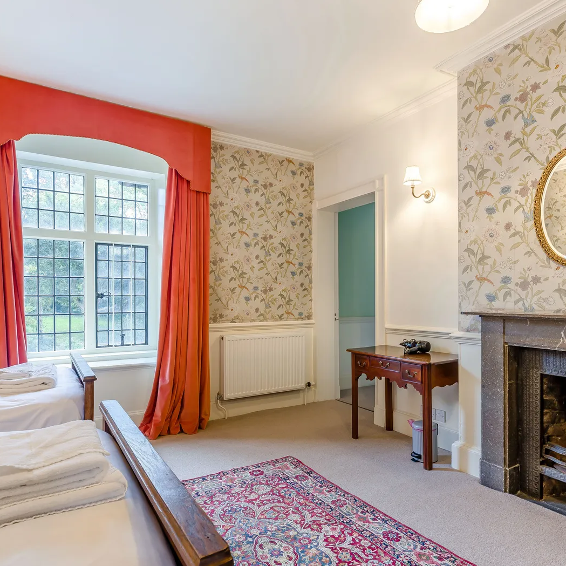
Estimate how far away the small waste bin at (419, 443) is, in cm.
288.9
